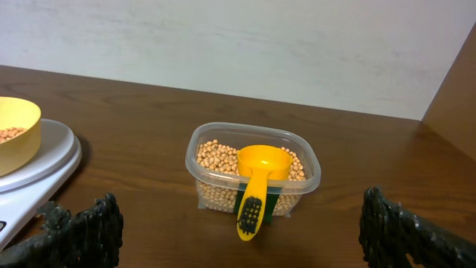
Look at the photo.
forward end effector travel left to the yellow scoop:
19 centimetres
lateral move to align with the pale yellow bowl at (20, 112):
27 centimetres left
